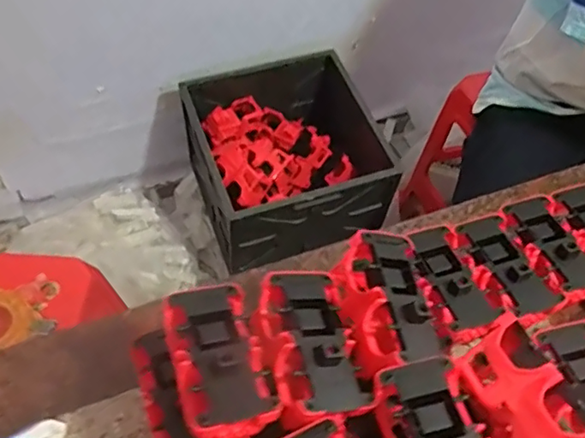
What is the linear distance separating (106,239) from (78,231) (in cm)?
7.9

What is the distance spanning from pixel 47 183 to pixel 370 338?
1295mm

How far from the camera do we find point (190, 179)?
1.714 metres

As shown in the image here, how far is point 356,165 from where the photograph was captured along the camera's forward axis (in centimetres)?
153.2

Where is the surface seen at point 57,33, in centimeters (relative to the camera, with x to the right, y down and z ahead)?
(-47.3, -37.4, 114.5)

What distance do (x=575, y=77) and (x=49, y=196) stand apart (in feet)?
4.471

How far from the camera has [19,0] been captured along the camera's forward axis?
0.994 meters

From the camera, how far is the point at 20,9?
1.022 meters

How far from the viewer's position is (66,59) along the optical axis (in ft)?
4.076

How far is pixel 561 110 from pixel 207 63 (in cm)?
87.2

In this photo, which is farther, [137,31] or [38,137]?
[38,137]

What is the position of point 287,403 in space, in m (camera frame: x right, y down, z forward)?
(-0.005, 0.172, 0.529)

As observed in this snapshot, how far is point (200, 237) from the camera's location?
5.232 ft

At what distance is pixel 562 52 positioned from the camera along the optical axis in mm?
1044

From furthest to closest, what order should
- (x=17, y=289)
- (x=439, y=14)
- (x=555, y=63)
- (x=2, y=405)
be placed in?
(x=439, y=14) → (x=555, y=63) → (x=17, y=289) → (x=2, y=405)

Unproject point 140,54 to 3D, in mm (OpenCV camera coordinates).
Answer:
(-365, -397, 1368)

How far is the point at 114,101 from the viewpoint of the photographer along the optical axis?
1.456 metres

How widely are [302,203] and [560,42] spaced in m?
0.606

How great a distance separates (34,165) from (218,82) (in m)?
0.546

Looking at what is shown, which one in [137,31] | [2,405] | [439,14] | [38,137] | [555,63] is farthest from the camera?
[439,14]

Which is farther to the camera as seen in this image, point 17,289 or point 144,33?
point 144,33

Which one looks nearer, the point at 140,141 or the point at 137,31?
the point at 137,31

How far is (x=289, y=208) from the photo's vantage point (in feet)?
4.264
